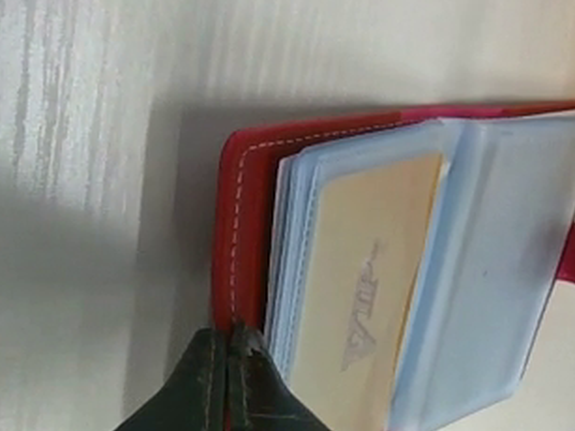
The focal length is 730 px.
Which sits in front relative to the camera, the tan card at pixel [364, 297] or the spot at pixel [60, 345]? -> The spot at pixel [60, 345]
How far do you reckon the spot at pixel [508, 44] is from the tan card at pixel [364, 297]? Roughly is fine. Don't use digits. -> Eighty millimetres
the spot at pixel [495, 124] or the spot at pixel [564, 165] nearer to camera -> The spot at pixel [495, 124]
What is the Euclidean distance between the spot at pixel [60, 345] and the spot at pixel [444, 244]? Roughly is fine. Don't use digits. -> One hundred three millimetres
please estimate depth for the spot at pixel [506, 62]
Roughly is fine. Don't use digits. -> Two hundred three millimetres
